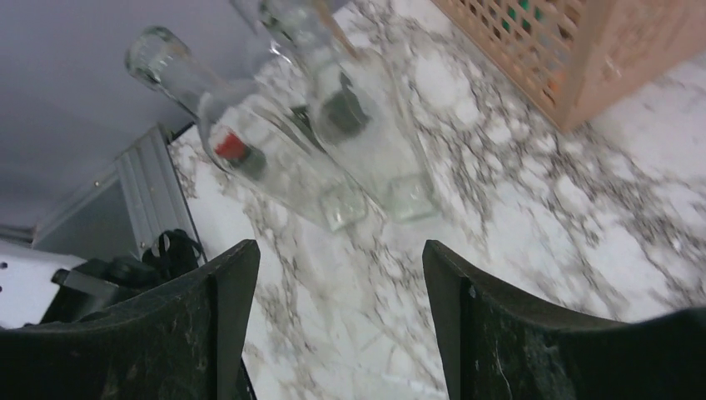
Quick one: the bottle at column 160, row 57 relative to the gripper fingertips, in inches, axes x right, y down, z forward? (-3.7, -3.6, 1.2)
